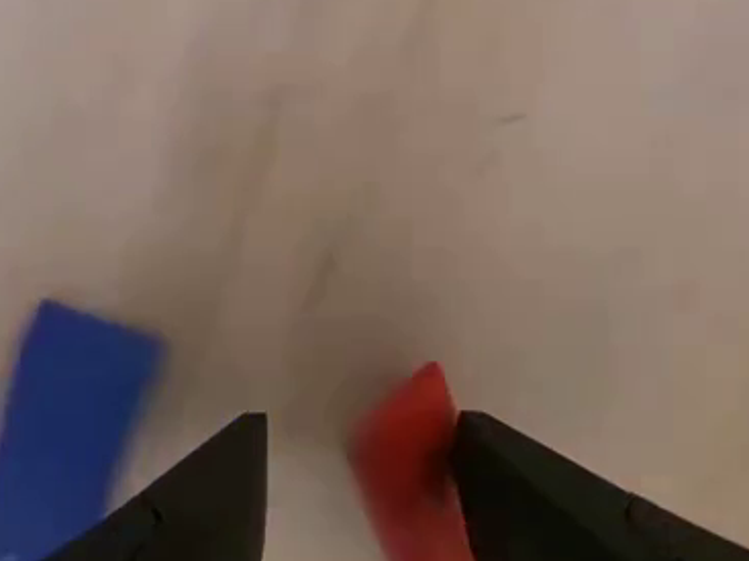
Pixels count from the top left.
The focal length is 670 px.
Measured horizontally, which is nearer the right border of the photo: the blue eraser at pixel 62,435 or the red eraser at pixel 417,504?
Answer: The red eraser.
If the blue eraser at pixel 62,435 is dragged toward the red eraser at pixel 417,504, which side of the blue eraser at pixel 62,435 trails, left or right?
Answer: Left.
